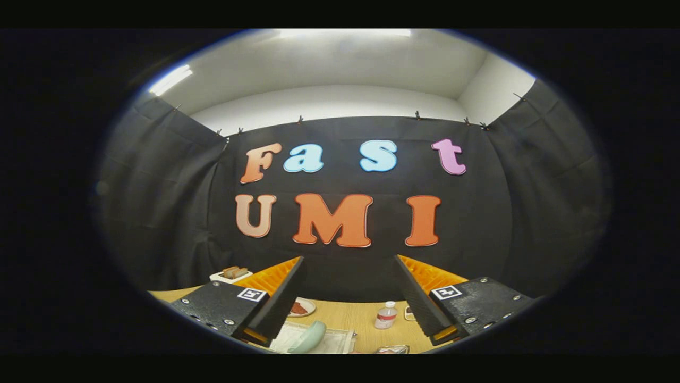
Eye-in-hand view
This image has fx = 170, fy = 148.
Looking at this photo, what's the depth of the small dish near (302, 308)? about 58.9 centimetres
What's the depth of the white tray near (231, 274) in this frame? about 64.9 centimetres
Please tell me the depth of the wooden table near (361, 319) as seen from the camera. about 53.1 centimetres
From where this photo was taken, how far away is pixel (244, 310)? about 5.2 centimetres
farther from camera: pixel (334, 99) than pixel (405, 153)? yes
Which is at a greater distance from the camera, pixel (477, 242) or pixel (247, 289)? pixel (477, 242)
